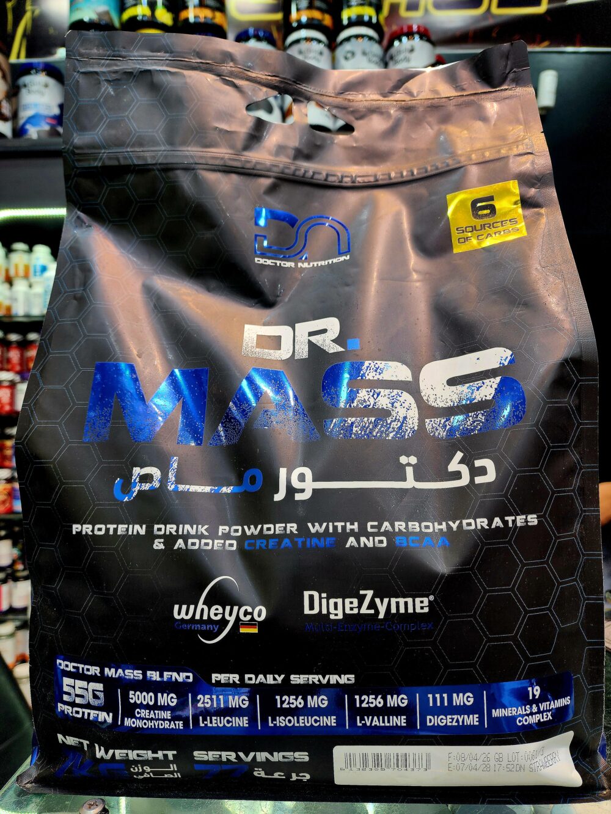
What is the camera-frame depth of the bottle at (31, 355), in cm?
185.8
